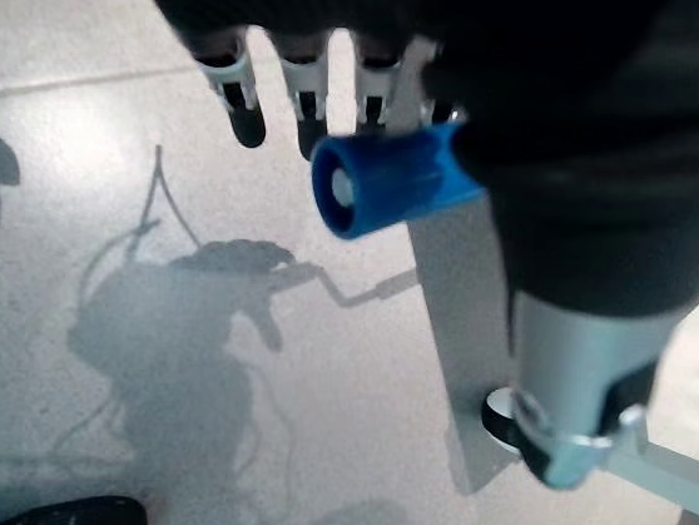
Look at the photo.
Operator: What is the distance between the camera and point 58,223?
[A] 37.3 cm
[B] 65.5 cm
Robot: A
Operator: How far is point 124,57 from where the picture was taken?
[A] 61.6 cm
[B] 40.6 cm
Robot: B
Operator: Looking at this photo, what's the depth of point 28,307?
[A] 16.9 cm
[B] 35.7 cm
Robot: B
Operator: At what distance from the camera does point 658,226 appear?
[A] 7.3 cm
[B] 5.1 cm
[C] 2.5 cm
[D] 3.6 cm
Robot: A
Operator: Camera distance of point 538,166?
[A] 7.5 cm
[B] 10.6 cm
Robot: A
Operator: How far does point 128,117 lie from the point of view of this shot?
[A] 82.2 cm
[B] 40.5 cm
[C] 338.8 cm
[D] 166.9 cm
Robot: B
Operator: Looking at this photo, what's the depth of point 489,85?
[A] 24.5 cm
[B] 7.6 cm
[C] 13.7 cm
Robot: B
